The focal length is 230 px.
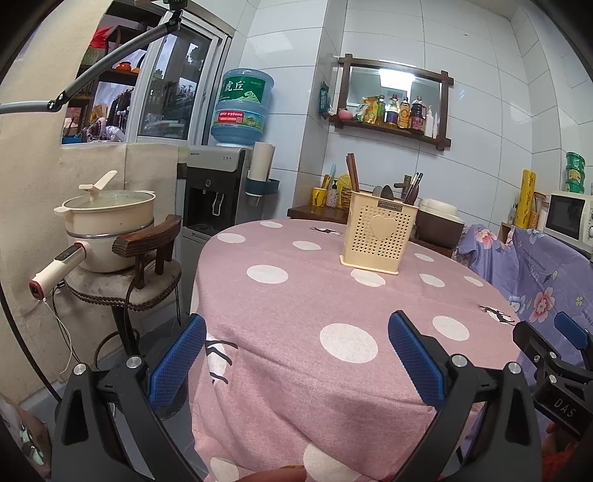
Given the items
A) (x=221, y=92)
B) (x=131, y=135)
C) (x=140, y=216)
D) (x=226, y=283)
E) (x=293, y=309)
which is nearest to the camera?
(x=293, y=309)

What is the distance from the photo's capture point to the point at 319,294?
34.2cm

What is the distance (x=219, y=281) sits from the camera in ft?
1.076

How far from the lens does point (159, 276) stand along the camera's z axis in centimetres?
49.8

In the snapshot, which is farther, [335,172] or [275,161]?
[335,172]

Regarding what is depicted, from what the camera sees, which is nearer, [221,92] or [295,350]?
[295,350]

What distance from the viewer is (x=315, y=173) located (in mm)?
1296

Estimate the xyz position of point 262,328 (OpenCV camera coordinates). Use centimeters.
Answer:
(-3.9, 9.1, 24.5)

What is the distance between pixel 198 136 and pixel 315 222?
31.50 inches

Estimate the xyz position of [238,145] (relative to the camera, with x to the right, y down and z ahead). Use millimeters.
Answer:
(-270, -476, 948)

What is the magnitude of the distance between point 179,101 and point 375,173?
1.202m

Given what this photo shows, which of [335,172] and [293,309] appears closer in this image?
[293,309]

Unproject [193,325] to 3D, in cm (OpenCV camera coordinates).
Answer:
(-4.8, 3.5, 9.3)

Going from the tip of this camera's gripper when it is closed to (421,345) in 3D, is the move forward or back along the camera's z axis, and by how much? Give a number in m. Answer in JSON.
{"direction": "back", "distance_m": 0.054}

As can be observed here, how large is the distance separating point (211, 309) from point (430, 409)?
0.276 m

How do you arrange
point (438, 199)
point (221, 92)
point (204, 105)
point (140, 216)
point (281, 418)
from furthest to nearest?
point (438, 199) > point (204, 105) > point (221, 92) > point (140, 216) > point (281, 418)

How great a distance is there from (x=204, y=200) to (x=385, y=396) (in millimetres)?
1053

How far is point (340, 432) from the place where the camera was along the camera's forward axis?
0.503ft

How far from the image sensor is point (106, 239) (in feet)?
1.228

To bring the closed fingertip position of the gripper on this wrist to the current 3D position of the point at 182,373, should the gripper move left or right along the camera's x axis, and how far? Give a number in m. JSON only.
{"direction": "left", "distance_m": 0.048}

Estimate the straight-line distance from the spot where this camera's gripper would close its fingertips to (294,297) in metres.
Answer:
0.193

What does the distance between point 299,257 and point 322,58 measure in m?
1.164

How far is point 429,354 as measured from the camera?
69mm

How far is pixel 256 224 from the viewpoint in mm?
682

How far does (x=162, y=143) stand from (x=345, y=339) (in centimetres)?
105.2

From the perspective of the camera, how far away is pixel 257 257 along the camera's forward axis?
44.3 centimetres

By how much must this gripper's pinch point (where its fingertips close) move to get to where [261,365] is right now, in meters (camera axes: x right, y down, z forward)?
(-0.036, 0.082, 0.074)
